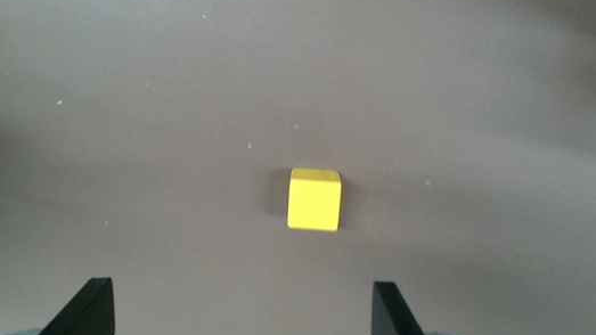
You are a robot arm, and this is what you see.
For this frame, decide whether the end effector is aligned with the yellow block to within 2.7 centimeters. (yes/no)
No

how far till the fingertips are even with the yellow block
Measure in centimetres. Just the number.
25.8

